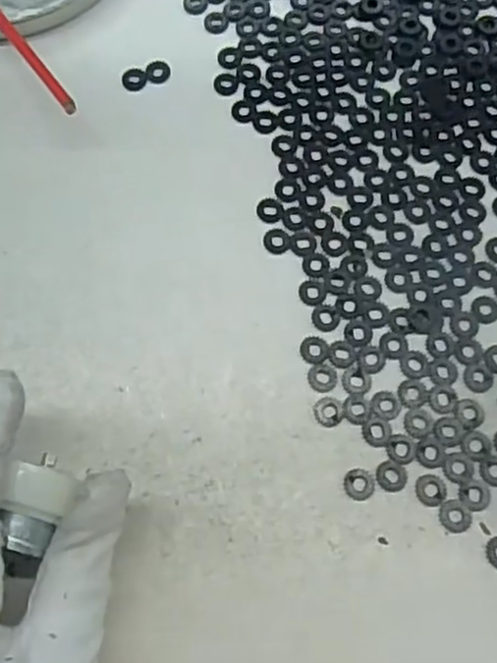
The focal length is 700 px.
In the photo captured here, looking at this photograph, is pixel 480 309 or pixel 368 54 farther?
pixel 368 54

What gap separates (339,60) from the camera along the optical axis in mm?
300

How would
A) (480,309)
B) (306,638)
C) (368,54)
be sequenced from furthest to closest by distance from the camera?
(368,54) > (480,309) > (306,638)

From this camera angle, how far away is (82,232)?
0.275 metres

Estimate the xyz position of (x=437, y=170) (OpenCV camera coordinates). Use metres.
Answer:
(0.076, -0.065, 0.287)

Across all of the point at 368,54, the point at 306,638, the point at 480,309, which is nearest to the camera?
the point at 306,638

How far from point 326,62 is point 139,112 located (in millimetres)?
83

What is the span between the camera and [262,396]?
260 millimetres

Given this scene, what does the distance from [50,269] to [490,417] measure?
0.568ft

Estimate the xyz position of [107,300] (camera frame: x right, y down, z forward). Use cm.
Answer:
(-5.4, -1.2, 26.7)

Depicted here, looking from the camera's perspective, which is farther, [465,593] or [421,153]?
[421,153]

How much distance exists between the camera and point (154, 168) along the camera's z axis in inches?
11.25

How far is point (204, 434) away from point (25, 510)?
0.233ft

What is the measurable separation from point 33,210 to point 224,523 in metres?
0.143

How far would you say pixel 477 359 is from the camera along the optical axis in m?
0.265

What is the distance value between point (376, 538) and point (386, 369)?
0.060 m

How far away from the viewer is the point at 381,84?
0.297 m

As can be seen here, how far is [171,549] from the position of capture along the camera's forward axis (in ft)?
0.792

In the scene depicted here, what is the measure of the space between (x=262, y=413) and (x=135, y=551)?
0.066 m

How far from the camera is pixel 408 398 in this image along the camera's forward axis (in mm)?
260

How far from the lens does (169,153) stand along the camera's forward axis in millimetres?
288

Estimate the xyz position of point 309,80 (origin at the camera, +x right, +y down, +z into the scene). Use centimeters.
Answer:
(2.6, -10.7, 29.7)

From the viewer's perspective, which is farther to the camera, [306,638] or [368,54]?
[368,54]
